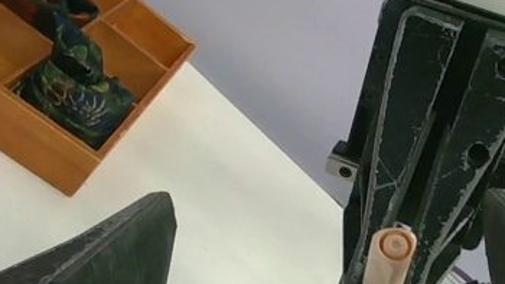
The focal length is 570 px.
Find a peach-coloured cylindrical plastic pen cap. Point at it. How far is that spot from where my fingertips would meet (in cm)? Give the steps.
Where the fingertips would meet: pixel (325, 201), depth ≈ 14.9 cm
Peach-coloured cylindrical plastic pen cap: pixel (391, 251), depth ≈ 15.7 cm
Forward = object depth − fingertip depth = 15.7 − 14.9 = 0.8 cm
Right of the fingertips ≈ 1.8 cm
Down from the fingertips ≈ 1.5 cm
Total distance = √(forward² + right² + down²) = √(0.8² + 1.8² + 1.5²) = 2.5 cm
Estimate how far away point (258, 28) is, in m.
0.755
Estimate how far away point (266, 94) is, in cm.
78.6
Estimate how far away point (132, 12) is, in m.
0.623
